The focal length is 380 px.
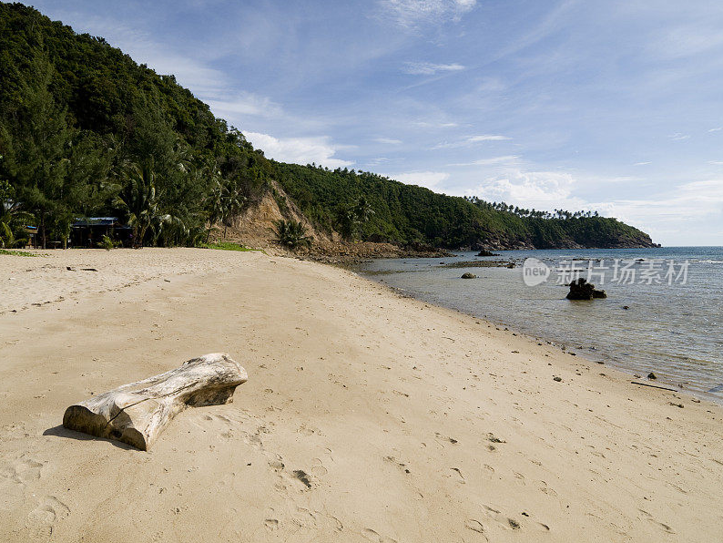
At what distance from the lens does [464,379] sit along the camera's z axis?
703 centimetres

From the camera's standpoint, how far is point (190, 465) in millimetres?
2979

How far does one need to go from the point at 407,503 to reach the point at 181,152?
45.8 metres

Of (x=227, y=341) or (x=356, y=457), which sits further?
(x=227, y=341)

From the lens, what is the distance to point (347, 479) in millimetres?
3282

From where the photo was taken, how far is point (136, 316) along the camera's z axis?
7568mm

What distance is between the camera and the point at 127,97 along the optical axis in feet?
178

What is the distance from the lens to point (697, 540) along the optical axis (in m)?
3.40

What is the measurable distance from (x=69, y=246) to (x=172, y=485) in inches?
1514

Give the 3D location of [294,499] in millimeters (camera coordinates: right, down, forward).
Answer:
(-504, 1721, 2871)

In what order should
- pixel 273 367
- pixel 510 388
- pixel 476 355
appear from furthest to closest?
pixel 476 355, pixel 510 388, pixel 273 367

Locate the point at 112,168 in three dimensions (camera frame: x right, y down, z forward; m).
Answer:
(-25.31, -10.49, 38.66)

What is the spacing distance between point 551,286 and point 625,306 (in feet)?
34.6

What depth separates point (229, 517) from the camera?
2.57 m

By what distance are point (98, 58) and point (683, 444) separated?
77.7m

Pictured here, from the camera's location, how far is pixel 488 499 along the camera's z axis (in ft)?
11.3

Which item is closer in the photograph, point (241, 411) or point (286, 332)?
point (241, 411)

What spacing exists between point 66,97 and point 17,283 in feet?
176

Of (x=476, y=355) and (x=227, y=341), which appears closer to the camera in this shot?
(x=227, y=341)

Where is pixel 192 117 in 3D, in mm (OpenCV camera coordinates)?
(-28618, -25981, 64505)

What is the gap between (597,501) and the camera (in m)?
3.74

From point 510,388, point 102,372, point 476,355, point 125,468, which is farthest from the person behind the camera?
point 476,355

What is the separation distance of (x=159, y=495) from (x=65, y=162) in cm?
3091
